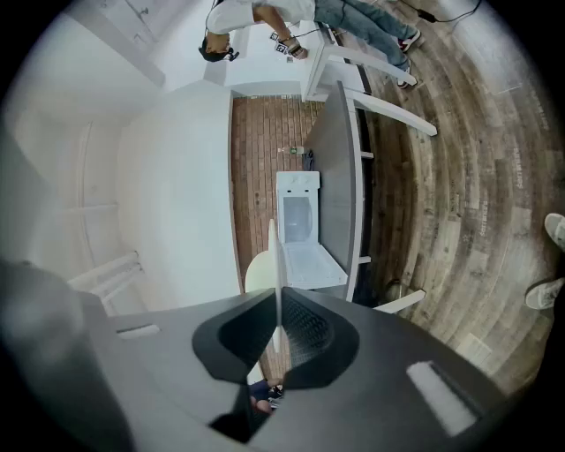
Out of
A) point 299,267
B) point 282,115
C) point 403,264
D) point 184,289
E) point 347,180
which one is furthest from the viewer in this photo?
point 184,289

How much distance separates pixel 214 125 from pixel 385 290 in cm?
226.5

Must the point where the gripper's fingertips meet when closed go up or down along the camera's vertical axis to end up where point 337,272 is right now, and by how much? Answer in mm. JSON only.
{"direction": "down", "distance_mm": 136}

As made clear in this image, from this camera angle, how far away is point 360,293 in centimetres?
132.7

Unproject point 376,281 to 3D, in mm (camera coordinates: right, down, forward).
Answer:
(1009, 611, 1200)

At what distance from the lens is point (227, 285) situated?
48.86 inches

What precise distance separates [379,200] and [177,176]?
2003 millimetres

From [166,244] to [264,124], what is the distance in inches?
62.85

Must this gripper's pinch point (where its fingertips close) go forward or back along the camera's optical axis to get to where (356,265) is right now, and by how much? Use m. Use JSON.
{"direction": "forward", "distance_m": 0.396}

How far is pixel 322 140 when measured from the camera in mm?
660

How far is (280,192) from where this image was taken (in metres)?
0.755

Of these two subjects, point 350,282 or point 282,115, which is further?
point 282,115

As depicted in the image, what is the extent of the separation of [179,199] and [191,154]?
1.431 feet

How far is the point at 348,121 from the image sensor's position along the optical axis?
0.408 metres

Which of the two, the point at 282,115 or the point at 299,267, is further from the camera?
the point at 282,115

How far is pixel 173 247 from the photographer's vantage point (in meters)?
1.154

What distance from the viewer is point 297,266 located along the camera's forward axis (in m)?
0.575

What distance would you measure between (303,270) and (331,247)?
210 mm

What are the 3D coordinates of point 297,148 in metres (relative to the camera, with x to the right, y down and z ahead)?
(0.128, -0.676, 1.093)

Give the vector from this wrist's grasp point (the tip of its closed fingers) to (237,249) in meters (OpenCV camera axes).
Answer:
(-0.438, 0.190, 1.143)

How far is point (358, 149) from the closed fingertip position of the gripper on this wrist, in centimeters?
55.4

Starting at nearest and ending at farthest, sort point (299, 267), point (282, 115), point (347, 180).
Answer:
point (347, 180)
point (299, 267)
point (282, 115)

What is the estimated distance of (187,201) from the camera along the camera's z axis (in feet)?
3.550

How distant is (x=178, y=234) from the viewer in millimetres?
1132

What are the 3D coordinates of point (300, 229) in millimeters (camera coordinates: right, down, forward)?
(114, 35, 843)

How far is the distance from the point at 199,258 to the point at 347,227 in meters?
1.318
